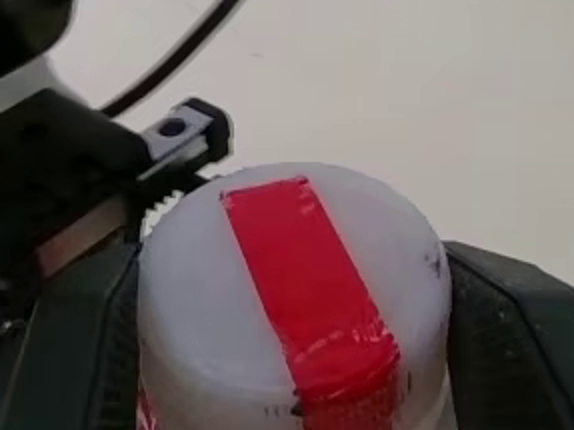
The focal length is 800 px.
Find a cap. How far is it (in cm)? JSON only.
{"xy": [289, 309], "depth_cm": 8.7}
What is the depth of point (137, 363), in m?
0.088
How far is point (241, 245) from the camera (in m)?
0.095
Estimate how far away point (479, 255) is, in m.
0.091
